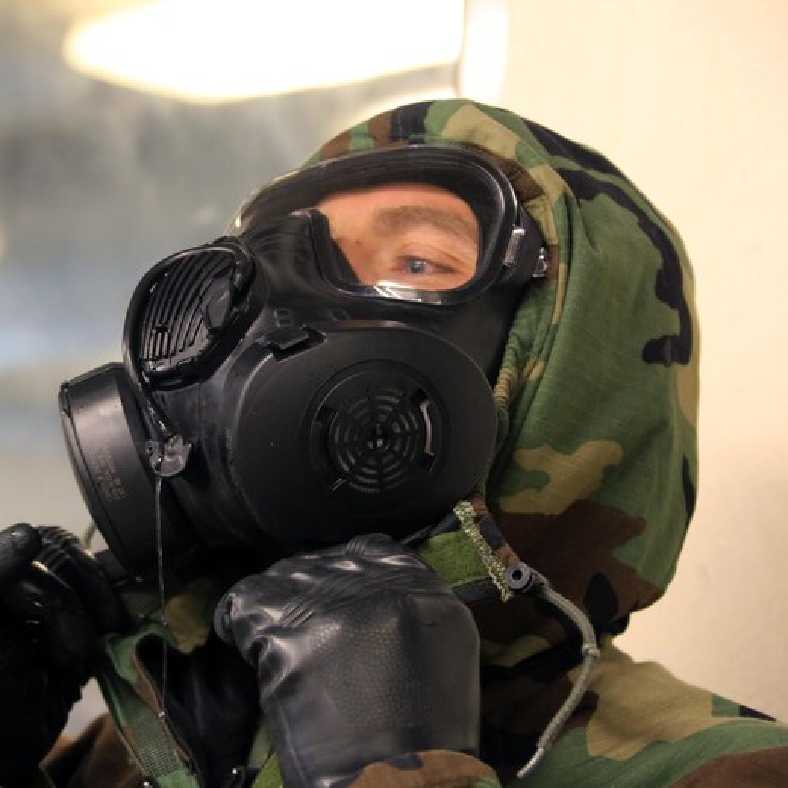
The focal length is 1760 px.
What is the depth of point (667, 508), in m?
0.936
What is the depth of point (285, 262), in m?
0.892
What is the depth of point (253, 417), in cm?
82.3
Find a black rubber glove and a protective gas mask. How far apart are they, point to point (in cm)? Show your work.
Black rubber glove: at (355, 659), depth ~ 75.3 cm
Protective gas mask: at (300, 373), depth ~ 82.3 cm
Offset across the image ~ 12.5 cm
Depth offset = 82.3 - 75.3 = 7.0 cm
Straight-line distance = sqrt(offset across the image**2 + depth offset**2) = sqrt(12.5**2 + 7.0**2) = 14.3 cm
